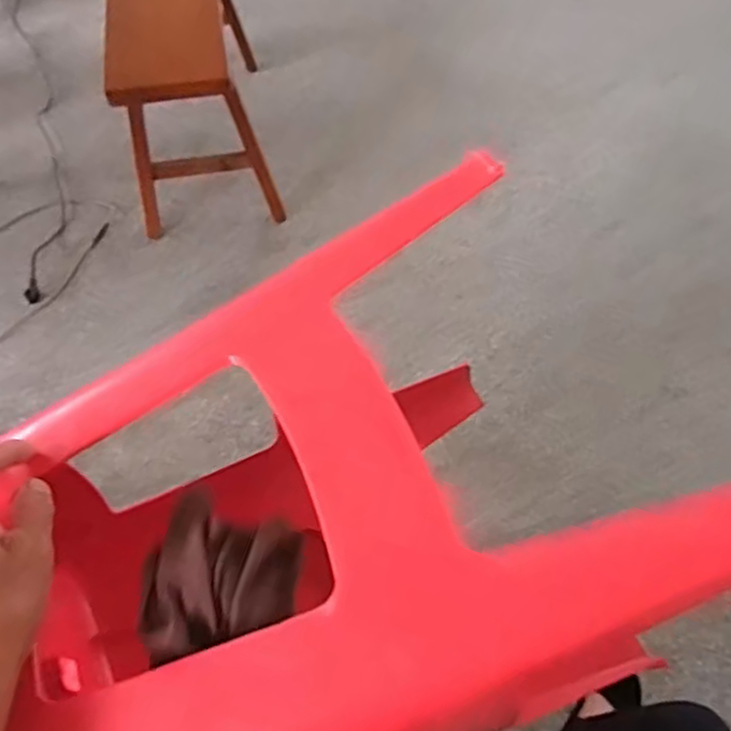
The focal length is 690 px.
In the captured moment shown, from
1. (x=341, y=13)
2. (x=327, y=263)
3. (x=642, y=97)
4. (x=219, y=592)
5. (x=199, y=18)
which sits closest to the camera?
(x=219, y=592)

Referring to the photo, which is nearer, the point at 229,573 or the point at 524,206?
the point at 229,573

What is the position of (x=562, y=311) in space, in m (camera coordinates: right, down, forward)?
(0.470, -0.130, 1.602)

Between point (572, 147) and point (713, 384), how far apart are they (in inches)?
34.10

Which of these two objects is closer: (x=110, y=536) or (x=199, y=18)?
(x=110, y=536)

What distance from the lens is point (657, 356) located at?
1505 millimetres

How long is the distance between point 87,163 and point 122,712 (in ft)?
5.972

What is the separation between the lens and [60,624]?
2.172 feet

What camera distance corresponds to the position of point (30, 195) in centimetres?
191.6

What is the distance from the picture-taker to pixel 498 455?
4.390 ft

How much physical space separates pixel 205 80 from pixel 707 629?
1.326 meters

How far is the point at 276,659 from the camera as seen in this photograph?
37.3cm

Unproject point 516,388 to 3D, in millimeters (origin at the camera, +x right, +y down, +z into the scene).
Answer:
(330, 48, 1474)

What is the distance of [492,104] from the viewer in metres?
2.076

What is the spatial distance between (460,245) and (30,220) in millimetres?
1092

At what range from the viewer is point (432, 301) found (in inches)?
62.73

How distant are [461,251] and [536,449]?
57.5 cm

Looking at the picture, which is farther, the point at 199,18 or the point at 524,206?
the point at 524,206

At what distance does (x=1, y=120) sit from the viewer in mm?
2182

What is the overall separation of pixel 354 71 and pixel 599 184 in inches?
36.96

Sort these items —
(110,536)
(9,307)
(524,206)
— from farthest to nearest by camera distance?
(524,206) → (9,307) → (110,536)

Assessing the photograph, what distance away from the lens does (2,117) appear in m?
2.198

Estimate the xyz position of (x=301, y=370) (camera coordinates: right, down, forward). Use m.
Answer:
(-0.041, 0.003, 0.470)
